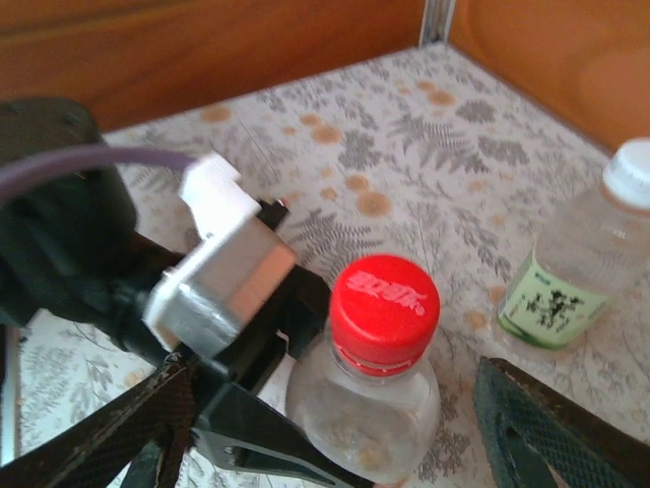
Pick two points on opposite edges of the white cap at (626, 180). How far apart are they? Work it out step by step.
Real size ≈ 3.4 cm
Opposite edges: (626, 142), (626, 202)
Apparent size = 202 − 142 = 60 px
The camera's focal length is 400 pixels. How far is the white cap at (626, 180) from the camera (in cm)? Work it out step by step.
Distance = focal length × real size / apparent size = 400 × 3.4 / 60 = 22.7 cm
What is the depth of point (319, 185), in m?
0.491
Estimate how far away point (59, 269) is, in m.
0.172
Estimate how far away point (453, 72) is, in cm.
65.3
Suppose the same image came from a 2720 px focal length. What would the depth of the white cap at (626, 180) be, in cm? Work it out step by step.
Distance = focal length × real size / apparent size = 2720 × 3.4 / 60 = 154.1 cm
